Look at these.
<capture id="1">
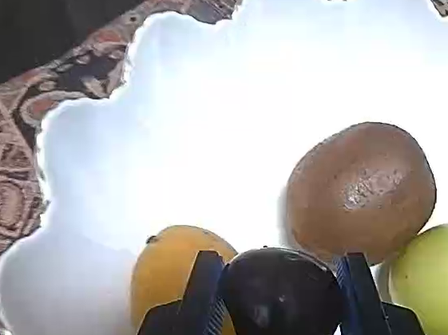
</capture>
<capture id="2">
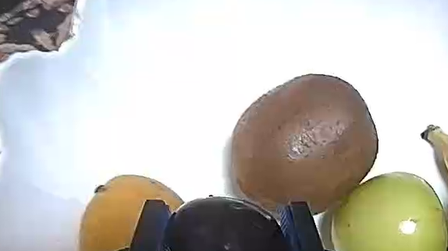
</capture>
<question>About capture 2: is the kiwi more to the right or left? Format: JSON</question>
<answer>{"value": "right"}</answer>
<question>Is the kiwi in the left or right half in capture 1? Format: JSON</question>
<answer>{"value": "right"}</answer>
